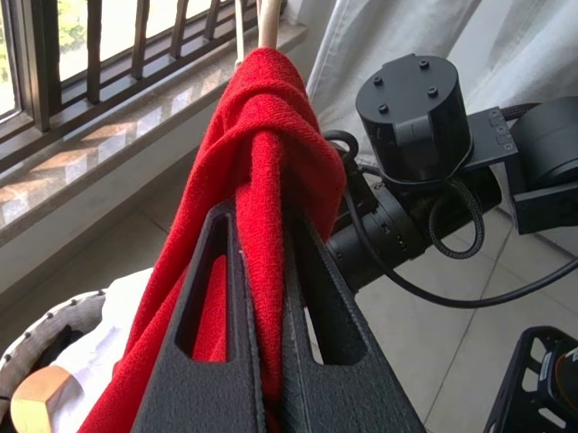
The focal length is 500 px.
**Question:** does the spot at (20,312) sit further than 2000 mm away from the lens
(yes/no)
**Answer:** No.

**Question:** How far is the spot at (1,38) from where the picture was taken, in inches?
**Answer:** Roughly 31.5 in.

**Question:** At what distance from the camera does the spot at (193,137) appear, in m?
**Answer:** Roughly 1.307 m.

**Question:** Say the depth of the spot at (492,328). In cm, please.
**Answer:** Roughly 138.5 cm.

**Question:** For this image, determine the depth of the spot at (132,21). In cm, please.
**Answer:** Roughly 103.7 cm.

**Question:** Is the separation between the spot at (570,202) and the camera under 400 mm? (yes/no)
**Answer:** Yes.

